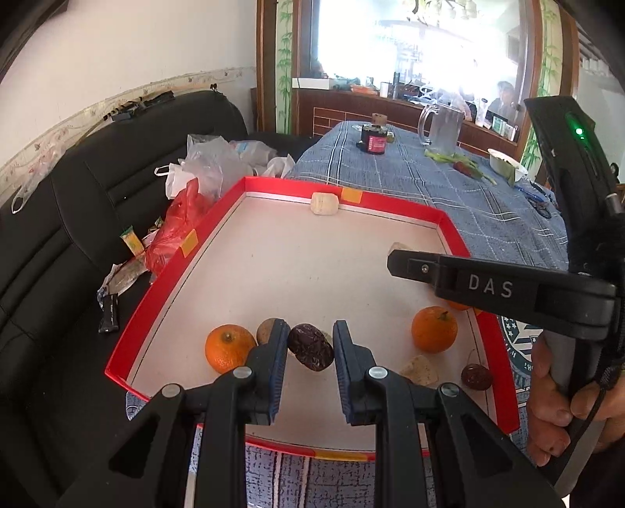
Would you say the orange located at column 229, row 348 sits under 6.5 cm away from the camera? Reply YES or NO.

NO.

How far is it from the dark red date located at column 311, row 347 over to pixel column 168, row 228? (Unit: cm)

56.8 cm.

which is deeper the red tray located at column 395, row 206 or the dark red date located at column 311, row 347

The red tray.

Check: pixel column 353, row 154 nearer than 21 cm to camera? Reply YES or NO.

NO.

